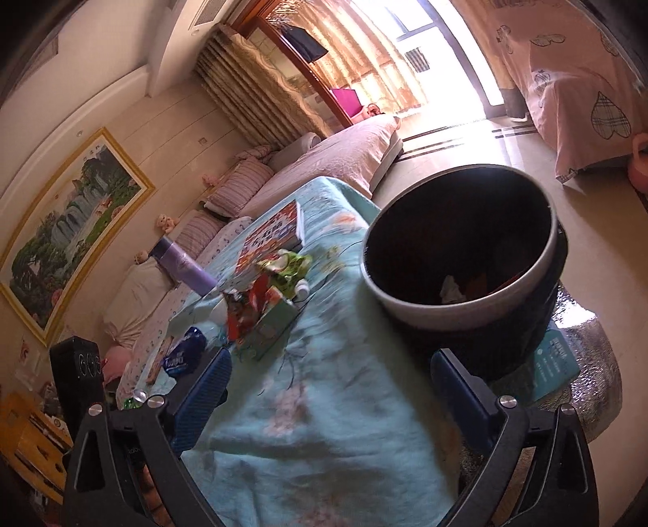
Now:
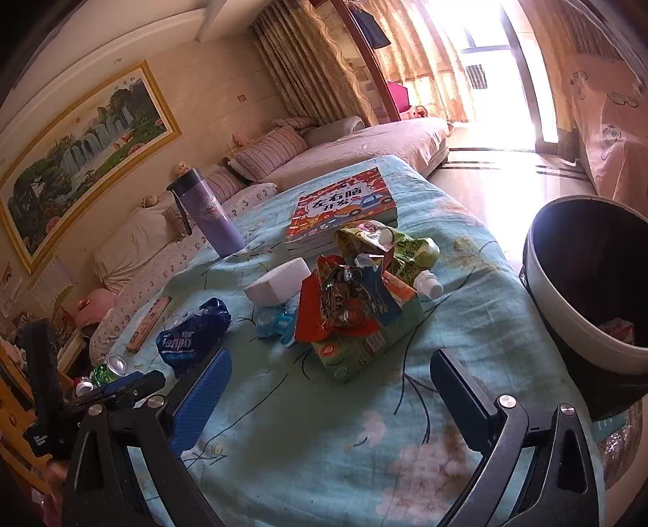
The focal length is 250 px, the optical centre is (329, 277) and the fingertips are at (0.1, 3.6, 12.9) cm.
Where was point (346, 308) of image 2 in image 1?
[242, 315]
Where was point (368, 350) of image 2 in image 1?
[265, 338]
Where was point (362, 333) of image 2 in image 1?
[252, 327]
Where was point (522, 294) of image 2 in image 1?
[355, 281]
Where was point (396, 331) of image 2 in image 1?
[279, 323]
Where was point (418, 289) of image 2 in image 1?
[294, 294]
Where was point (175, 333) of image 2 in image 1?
[173, 355]
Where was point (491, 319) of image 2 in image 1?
[331, 304]
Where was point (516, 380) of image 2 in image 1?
[338, 342]
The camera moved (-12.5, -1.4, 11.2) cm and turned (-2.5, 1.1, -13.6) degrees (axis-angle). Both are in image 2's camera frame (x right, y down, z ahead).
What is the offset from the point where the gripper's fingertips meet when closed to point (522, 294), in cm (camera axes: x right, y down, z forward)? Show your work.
Match in image 1: (355, 281)
Lens distortion: too large to triangulate
Estimated depth ~ 14.9 cm
Right of the camera ~ 14.8 cm
Down from the camera ~ 1.2 cm
From the fingertips = (right, down, depth) - fingertips = (14.8, 1.2, 14.9) - (0.1, 3.6, 12.9) = (14.7, -2.4, 2.0) cm
Between the fingers? no
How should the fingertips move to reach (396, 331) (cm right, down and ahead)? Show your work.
Match in image 1: (279, 323)
Lens distortion: small
Without the rotation = (279, 323) rotated by (2.5, -1.1, 13.6) degrees = (266, 299)
Parallax in x = 266 - 396 = -130 px
Pixels from centre = 266 - 329 = -63 px
Depth = (focal length * move right - pixels from centre * move ahead) / parallax = (250 * (-12.5) - (-63) * 11.2) / (-130) = (-3125 - (-705.6)) / (-130) = -2419.4 / (-130) = 18.6 cm
Right of the camera ~ 5.2 cm
Down from the camera ~ 4.1 cm
From the fingertips = (right, down, depth) - fingertips = (5.2, 4.1, 18.6) - (0.1, 3.6, 12.9) = (5.1, 0.5, 5.7) cm
Between the fingers? no
